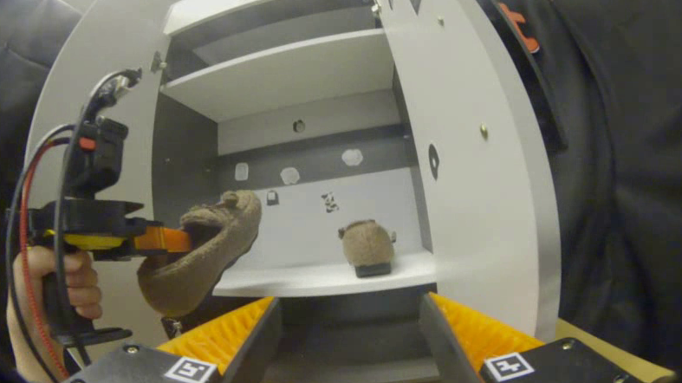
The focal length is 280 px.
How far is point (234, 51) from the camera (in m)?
0.65
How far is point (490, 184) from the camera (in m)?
0.16
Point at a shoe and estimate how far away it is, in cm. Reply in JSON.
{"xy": [368, 242], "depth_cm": 39.0}
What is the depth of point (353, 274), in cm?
44.5
